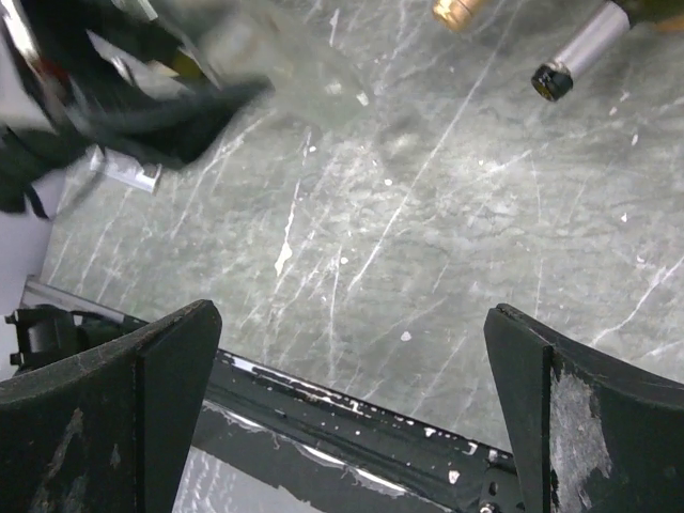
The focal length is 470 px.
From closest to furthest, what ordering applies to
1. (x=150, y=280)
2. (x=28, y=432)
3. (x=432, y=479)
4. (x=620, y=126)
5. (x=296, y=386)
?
1. (x=28, y=432)
2. (x=620, y=126)
3. (x=432, y=479)
4. (x=296, y=386)
5. (x=150, y=280)

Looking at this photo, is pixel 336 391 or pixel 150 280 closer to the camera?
pixel 336 391

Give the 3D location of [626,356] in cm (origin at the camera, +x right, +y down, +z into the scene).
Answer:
(22.4, 7.9, 34.9)

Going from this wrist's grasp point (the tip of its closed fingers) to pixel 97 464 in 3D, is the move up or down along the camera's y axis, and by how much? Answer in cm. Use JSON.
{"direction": "down", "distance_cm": 2.0}

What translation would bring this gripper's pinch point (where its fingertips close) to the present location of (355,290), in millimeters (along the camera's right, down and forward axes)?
(11, 17, 336)

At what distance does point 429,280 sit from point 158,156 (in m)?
0.264

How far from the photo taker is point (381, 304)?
1.536 feet

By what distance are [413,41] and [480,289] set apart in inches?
10.96

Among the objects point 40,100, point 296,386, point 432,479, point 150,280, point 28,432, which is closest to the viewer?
point 28,432

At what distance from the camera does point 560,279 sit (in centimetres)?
38.3

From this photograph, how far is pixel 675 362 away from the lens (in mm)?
332

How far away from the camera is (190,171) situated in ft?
2.128

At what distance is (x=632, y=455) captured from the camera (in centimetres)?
6.4

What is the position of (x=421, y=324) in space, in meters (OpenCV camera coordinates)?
(0.077, 0.065, 0.442)

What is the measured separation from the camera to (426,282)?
44.6 cm

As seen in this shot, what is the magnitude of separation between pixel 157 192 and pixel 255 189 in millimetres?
186

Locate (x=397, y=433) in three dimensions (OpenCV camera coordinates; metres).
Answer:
(0.053, 0.168, 0.437)

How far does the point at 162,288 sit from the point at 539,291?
0.483 meters

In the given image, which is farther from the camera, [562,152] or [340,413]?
[340,413]

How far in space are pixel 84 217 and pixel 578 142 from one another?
72.5 centimetres

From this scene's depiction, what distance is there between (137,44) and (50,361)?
0.393 metres

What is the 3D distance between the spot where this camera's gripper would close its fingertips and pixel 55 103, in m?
0.199

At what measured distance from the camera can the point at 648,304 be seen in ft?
1.137

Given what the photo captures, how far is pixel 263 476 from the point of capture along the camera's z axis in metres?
0.505

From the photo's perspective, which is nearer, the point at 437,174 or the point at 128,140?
the point at 128,140

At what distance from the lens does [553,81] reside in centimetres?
32.5

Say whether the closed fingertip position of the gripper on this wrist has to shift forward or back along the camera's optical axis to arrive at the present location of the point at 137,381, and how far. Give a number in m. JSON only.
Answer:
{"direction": "back", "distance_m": 0.049}
